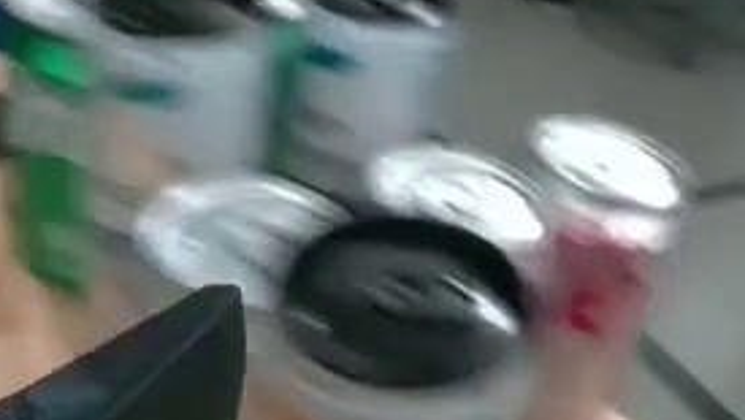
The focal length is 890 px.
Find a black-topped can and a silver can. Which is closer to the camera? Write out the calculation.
Black-topped can: pixel (383, 407), depth ~ 15.3 cm
Silver can: pixel (448, 185), depth ~ 27.6 cm
Comparison: 15.3 < 27.6
Closer: black-topped can
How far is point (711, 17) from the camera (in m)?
3.480
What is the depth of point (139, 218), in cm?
27.5
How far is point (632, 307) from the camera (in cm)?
30.5
